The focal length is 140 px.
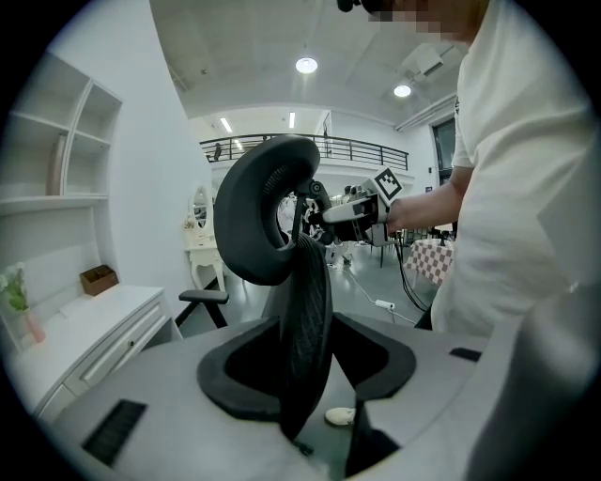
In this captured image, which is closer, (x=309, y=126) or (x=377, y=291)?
(x=377, y=291)

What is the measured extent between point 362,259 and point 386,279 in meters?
1.111

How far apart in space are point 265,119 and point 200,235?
646.9 cm

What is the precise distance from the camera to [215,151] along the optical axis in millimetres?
4091

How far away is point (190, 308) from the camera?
1399 millimetres

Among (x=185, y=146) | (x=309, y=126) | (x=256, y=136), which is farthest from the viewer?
(x=309, y=126)

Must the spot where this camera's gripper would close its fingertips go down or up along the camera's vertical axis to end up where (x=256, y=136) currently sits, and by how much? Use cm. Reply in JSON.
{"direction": "up", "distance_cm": 368.5}

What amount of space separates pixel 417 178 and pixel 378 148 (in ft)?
6.178

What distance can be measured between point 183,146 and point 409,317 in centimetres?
344.0

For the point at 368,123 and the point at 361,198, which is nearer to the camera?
the point at 361,198

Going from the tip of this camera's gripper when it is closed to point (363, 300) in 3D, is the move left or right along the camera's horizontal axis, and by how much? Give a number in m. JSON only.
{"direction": "right", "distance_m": 0.809}

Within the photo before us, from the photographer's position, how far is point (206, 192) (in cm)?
195.5

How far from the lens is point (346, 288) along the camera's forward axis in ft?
6.744

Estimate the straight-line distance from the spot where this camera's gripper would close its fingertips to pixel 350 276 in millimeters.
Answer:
2541

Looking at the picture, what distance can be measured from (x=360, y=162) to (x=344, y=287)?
4328mm

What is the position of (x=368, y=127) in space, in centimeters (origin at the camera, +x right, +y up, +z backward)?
(251.9, 439.8, -424.2)

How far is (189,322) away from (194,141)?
2448 millimetres

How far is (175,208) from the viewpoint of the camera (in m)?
1.288

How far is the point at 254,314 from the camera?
1.530 meters

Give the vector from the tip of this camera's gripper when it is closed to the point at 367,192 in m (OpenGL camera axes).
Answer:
(0.124, 0.155, -0.154)

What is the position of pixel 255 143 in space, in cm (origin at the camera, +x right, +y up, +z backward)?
(-163.0, 345.5, -422.1)

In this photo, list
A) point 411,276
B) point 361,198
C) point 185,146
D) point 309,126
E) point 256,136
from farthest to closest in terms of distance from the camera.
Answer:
point 309,126 → point 256,136 → point 411,276 → point 185,146 → point 361,198

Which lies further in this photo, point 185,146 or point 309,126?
point 309,126

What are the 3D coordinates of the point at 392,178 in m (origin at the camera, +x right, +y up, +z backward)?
(0.184, 0.131, -0.245)

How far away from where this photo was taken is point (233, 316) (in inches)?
57.94

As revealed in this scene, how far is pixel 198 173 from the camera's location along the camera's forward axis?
175.9 centimetres

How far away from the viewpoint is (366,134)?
4.280 metres
